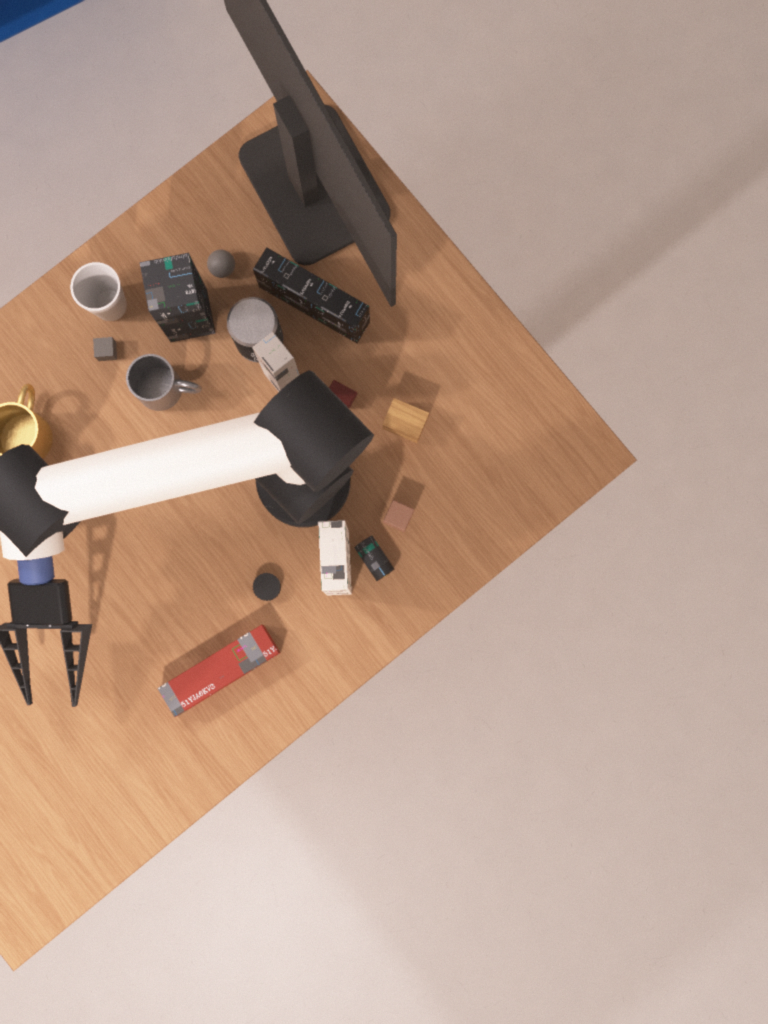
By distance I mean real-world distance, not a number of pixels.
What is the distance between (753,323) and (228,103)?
1244mm

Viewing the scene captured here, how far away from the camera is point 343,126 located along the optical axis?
200.1cm

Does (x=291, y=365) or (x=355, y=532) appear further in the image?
(x=355, y=532)

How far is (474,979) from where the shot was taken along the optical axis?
2640 mm

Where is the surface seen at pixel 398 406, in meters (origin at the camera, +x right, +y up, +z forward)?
(0.022, 0.158, 1.926)

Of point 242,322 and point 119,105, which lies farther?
point 119,105

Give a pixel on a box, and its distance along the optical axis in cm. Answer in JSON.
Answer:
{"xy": [335, 558], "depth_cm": 177.0}

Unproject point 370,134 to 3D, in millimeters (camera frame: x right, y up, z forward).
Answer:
(-30, 830, 2834)

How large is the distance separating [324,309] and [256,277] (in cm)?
12.6

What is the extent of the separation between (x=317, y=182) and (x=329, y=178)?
0.219 metres

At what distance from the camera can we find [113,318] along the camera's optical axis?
6.438 ft

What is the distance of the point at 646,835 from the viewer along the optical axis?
8.759ft

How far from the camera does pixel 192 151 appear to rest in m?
2.831

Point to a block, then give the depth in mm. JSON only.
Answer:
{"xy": [405, 420], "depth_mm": 1924}

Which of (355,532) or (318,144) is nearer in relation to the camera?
(318,144)

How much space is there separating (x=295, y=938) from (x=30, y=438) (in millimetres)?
1259

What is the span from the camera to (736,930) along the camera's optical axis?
2649 mm

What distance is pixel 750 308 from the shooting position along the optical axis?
9.148 ft

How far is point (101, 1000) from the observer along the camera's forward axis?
2.639 meters
